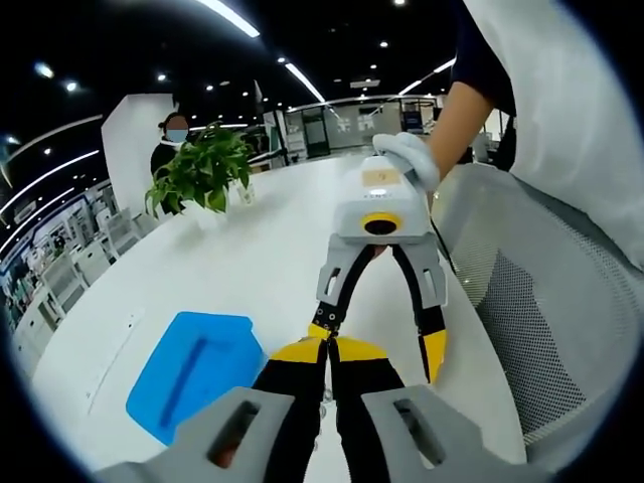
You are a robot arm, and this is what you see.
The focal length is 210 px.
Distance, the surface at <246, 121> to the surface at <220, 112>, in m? Roughly 0.713 m.
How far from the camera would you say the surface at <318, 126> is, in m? Roughly 4.870 m.
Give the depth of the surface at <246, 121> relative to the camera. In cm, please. Roughly 437.4 cm.
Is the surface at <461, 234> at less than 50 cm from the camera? Yes.
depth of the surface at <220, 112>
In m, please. Roughly 3.873 m.
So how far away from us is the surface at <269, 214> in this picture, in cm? Roughly 65.5 cm.
